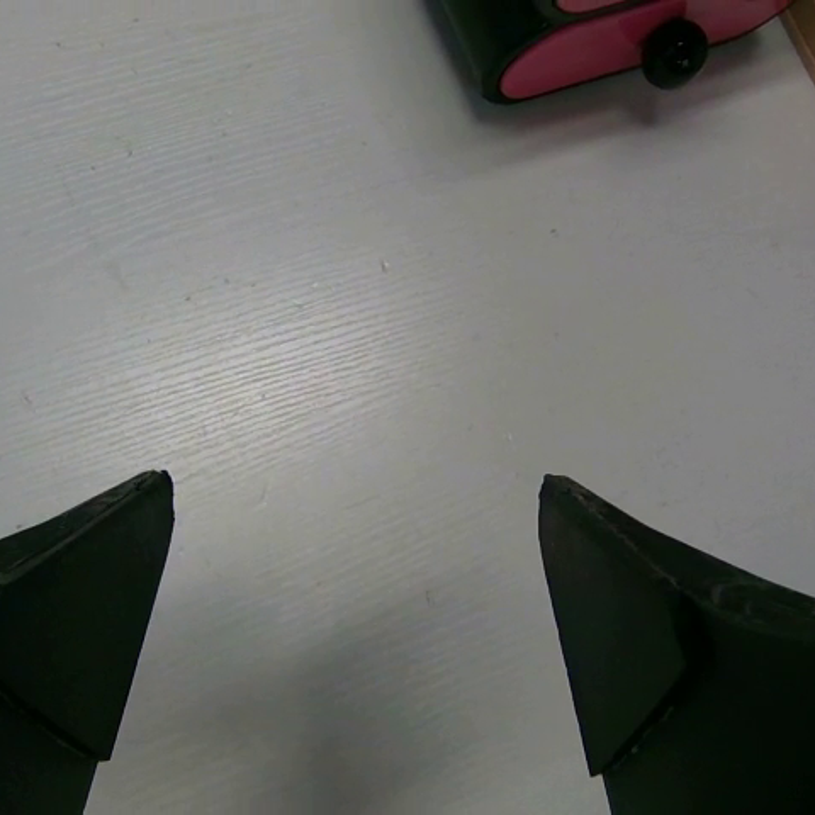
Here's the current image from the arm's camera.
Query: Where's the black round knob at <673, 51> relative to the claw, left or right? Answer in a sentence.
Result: To center on the black round knob at <673, 51>, the arm must translate right.
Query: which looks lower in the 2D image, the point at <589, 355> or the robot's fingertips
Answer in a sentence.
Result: The robot's fingertips are lower in the 2D image.
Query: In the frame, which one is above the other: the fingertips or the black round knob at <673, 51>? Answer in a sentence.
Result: In the frame, the black round knob at <673, 51> is above the fingertips.
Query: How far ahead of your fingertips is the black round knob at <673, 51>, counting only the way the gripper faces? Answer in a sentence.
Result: The along-axis distance from the fingertips to the black round knob at <673, 51> works out to 25.2cm.
